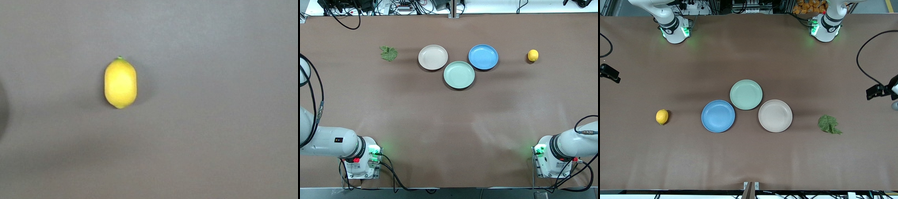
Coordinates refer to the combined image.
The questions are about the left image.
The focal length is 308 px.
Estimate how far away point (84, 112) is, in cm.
59.1
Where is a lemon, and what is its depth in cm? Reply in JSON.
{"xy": [121, 82], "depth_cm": 53.3}
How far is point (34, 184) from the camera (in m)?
0.604
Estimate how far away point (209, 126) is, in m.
0.604
